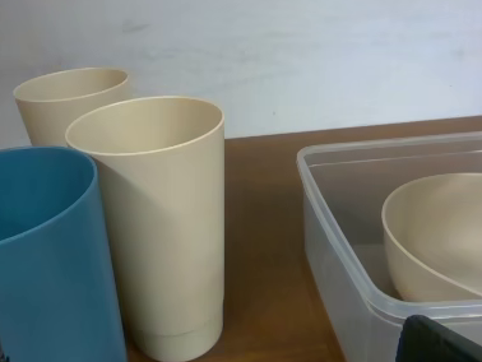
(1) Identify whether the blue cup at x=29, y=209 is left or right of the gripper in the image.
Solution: Left, as far as I can tell.
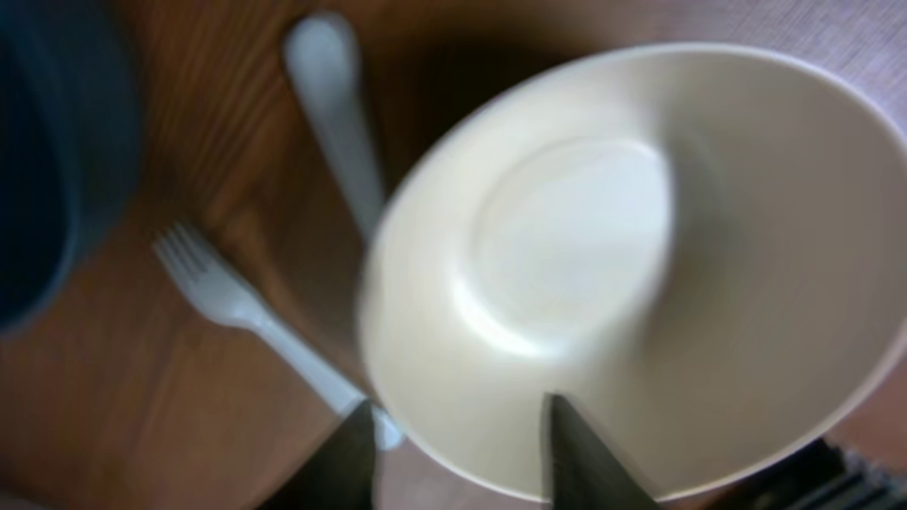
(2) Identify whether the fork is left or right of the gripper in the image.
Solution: Left, as far as I can tell.
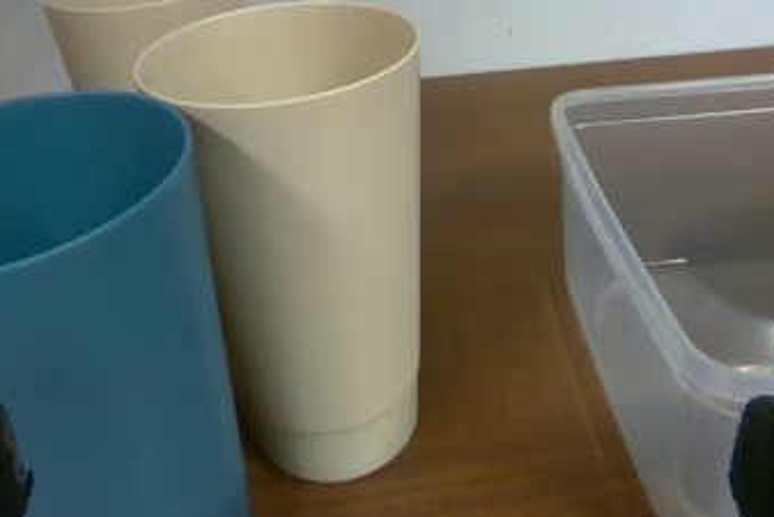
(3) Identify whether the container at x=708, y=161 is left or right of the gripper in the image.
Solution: Right, as far as I can tell.
